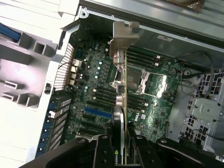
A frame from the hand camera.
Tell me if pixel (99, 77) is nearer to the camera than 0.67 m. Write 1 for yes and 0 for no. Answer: 1
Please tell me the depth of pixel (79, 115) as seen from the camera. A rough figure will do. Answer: 39 cm.
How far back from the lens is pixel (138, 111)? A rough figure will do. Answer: 39 cm.
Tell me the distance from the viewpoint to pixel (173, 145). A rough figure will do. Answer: 9 cm.
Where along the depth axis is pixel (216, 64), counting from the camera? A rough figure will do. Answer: 35 cm.
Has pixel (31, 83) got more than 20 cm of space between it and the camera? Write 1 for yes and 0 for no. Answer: 1
